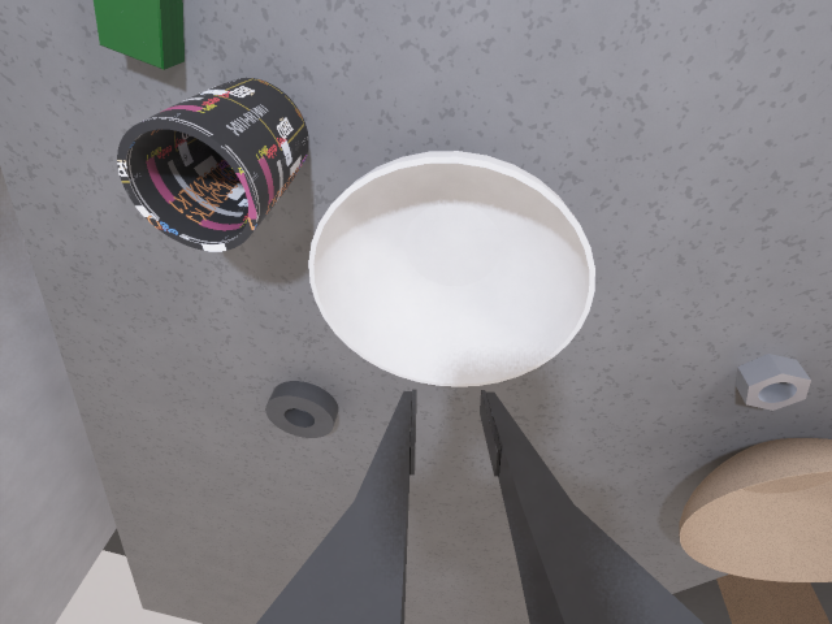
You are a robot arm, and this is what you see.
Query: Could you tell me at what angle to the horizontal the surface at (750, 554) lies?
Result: 55 deg
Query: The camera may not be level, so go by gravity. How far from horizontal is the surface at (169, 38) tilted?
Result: 90 deg
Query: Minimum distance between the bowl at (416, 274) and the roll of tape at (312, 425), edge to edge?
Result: 13.6cm
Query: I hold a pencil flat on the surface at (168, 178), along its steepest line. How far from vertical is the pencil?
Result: 1 deg
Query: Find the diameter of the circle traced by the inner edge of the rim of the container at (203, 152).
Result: 5.8cm
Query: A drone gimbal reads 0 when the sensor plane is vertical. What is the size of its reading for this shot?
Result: 48 deg
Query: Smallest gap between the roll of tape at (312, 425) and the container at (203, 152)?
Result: 21.1cm
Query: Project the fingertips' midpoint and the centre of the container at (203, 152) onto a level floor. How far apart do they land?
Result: 13.5cm
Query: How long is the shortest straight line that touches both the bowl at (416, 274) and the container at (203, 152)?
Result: 2.5cm
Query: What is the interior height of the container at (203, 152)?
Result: 8.3cm
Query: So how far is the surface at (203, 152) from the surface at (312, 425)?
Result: 28.5cm
